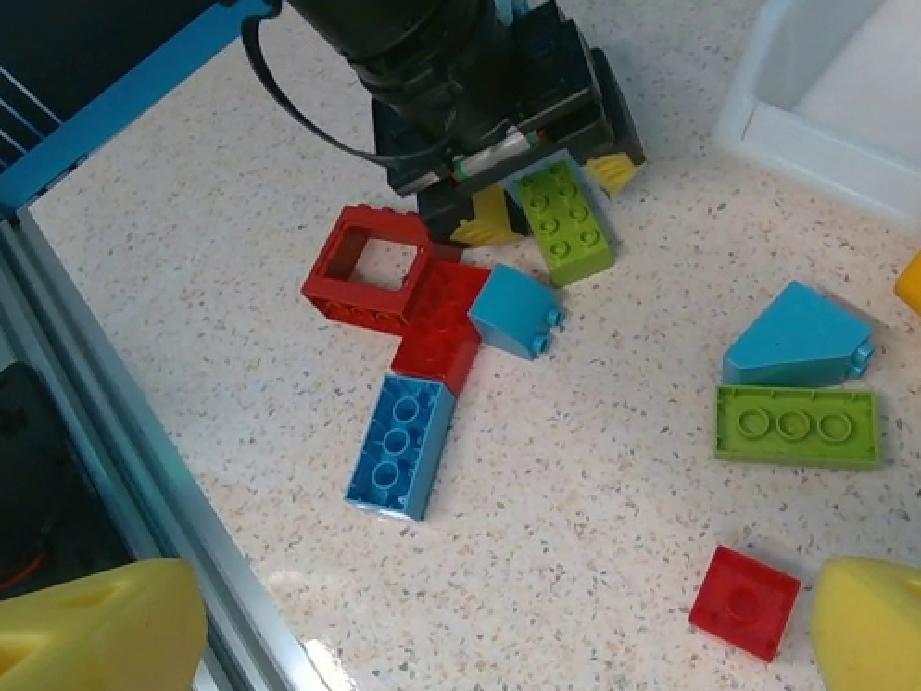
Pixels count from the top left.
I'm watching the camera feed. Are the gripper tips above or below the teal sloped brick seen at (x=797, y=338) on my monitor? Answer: below
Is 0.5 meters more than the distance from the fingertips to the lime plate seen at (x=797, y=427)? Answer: yep
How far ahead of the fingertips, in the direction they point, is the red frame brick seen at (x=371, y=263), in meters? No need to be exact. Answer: 0.32 meters
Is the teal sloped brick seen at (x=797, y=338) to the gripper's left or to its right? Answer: right
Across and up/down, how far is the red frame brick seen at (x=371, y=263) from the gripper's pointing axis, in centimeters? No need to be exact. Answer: left 7 centimeters; down 8 centimeters
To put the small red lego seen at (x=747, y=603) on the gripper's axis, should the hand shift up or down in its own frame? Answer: down
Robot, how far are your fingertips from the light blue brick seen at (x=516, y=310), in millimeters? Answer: 259 millimeters
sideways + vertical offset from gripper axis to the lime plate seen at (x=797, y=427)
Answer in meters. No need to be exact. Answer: right 0.13 meters; down 0.10 meters
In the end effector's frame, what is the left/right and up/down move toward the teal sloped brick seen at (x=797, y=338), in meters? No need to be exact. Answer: right 0.12 meters; down 0.06 meters
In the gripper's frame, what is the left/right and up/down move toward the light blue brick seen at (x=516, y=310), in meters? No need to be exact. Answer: right 0.01 meters; down 0.07 meters
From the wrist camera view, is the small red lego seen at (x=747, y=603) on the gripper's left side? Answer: nope
